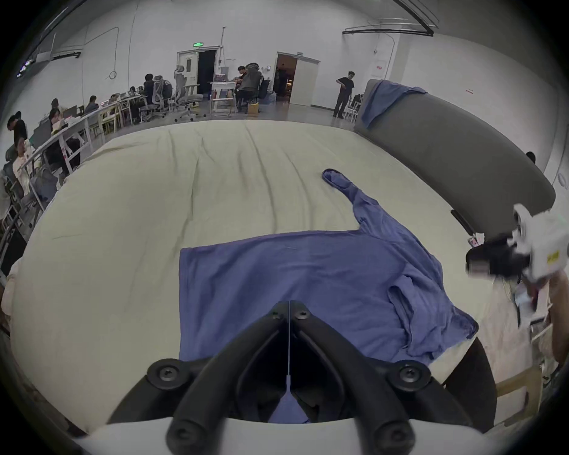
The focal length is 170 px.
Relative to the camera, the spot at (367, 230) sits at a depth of 40 cm.
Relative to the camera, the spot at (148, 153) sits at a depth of 55 cm.
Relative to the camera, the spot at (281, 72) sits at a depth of 487 cm.
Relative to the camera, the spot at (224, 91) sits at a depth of 258 cm.
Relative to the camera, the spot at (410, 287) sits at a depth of 27 cm.
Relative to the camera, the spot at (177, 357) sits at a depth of 17 cm.
